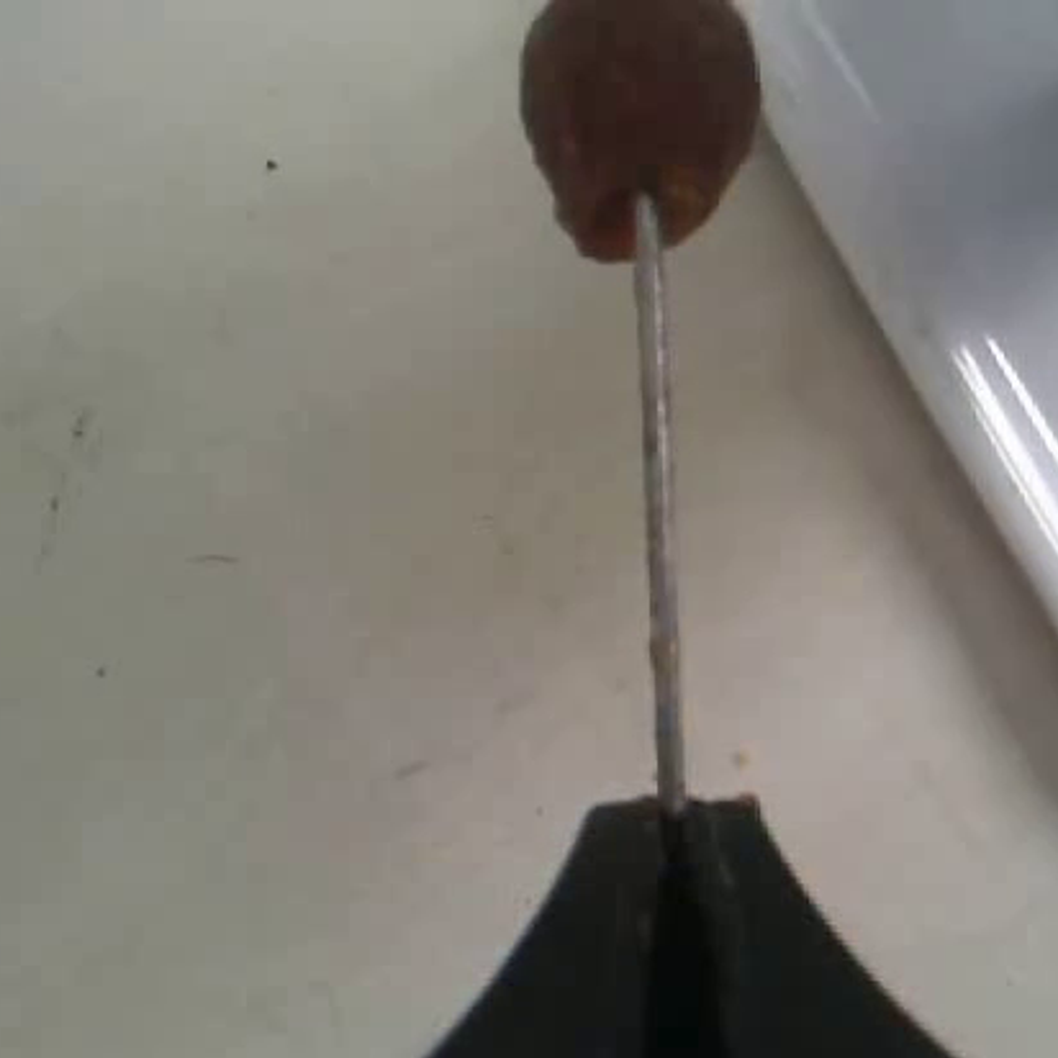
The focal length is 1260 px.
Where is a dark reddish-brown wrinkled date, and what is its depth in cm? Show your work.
Position in the image: (638, 88)
Opposite edges: (527, 130), (753, 130)
Apparent size = 753 - 527 = 226 px
True size ≈ 2.0 cm
Depth = focal length × true size / apparent size = 1260 × 2.0 / 226 = 11.2 cm
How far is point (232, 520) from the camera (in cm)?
20.3
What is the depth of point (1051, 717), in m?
0.212
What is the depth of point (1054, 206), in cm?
21.6
